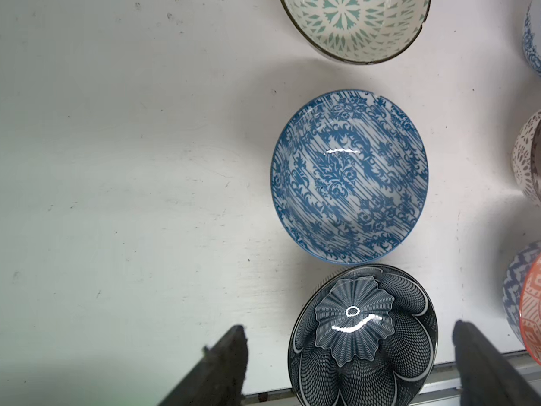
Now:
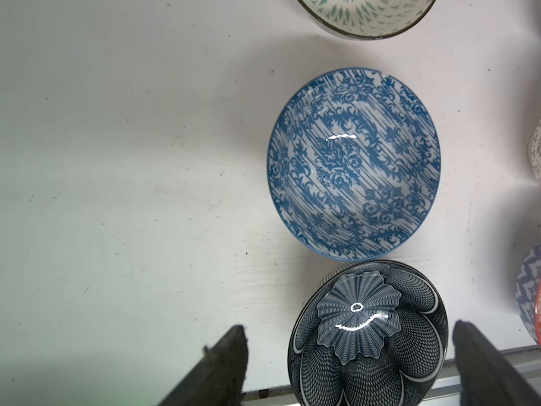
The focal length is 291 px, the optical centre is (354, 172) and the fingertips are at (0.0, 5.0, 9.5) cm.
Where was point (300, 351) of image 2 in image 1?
[299, 351]
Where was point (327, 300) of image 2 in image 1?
[324, 304]
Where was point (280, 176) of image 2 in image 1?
[282, 187]
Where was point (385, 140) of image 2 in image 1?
[378, 153]
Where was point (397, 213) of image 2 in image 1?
[389, 221]
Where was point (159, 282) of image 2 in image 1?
[166, 287]
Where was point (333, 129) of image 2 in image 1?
[330, 144]
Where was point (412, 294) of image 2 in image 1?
[404, 298]
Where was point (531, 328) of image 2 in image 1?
[517, 329]
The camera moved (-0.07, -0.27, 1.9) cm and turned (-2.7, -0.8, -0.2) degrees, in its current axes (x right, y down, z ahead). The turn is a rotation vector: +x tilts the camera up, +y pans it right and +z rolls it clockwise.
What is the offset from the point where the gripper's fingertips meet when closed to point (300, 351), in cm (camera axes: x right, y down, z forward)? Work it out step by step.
Match in image 1: (299, 351)
Lens distortion: small
Corrected for the turn = (299, 351) rotated by (2.7, 0.8, 0.2) degrees = (304, 332)
Disparity in y = 332 - 351 = -19 px
Pixels from centre = 332 - 172 = 160 px
Depth = (focal length * move down - pixels from centre * move ahead) / disparity = (291 * (-0.27) - 160 * 1.9) / (-19) = (-78.57 - 304) / (-19) = -382.57 / (-19) = 20.1 cm
Right of the camera: about -3.7 cm
Down from the camera: about 11.5 cm
Offset = (right, down, depth) - fingertips = (-3.7, 11.5, 20.1) - (0.0, 5.0, 9.5) = (-3.7, 6.5, 10.6) cm
Would closing now pinch that exact spot? no
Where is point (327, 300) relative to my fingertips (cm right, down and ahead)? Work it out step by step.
Match in image 1: (324, 304)
Lens distortion: small, but non-square pixels can throw off triangulation
Depth by eye: about 23.0 cm
Right of the camera: about -2.1 cm
Down from the camera: about 9.5 cm
Offset = (right, down, depth) - fingertips = (-2.1, 9.5, 23.0) - (0.0, 5.0, 9.5) = (-2.1, 4.5, 13.5) cm
Would closing now pinch that exact spot? no
